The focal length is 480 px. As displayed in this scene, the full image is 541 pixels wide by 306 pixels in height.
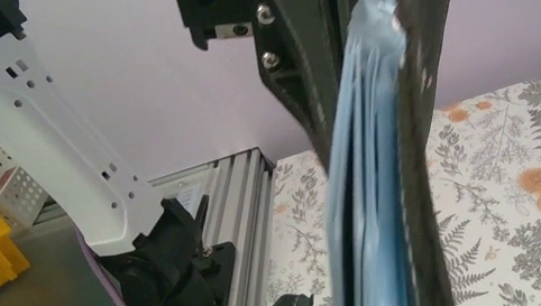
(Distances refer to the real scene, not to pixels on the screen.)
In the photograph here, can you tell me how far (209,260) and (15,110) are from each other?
29.8cm

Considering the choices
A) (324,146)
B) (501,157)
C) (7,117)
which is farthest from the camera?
(501,157)

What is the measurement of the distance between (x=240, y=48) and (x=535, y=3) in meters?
0.427

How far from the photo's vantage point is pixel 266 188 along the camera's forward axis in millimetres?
742

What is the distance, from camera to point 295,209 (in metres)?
0.649

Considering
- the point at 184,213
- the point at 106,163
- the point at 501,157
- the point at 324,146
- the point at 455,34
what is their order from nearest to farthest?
the point at 324,146 < the point at 106,163 < the point at 184,213 < the point at 501,157 < the point at 455,34

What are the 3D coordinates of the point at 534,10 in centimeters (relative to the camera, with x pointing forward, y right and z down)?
(63.1, 37.6, -20.4)

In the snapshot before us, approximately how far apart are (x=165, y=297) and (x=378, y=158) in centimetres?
44.8

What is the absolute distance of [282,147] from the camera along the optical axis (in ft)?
2.640

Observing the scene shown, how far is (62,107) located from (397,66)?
14.85 inches

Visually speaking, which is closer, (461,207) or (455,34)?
(461,207)

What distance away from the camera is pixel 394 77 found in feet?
0.286

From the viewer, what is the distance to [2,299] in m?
0.759

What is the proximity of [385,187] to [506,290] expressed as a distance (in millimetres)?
417

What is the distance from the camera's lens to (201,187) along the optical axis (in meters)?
0.782

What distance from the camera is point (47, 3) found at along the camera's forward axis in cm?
69.9

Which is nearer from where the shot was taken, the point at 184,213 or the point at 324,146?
the point at 324,146

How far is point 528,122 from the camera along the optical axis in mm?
579

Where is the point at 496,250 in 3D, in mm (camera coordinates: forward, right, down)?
(457, 228, 99)

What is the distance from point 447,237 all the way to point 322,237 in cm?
15.3

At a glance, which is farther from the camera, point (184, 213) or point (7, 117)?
point (184, 213)

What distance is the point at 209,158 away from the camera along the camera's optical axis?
830 millimetres

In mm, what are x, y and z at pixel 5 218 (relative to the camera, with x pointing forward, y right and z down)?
(856, -419, 104)
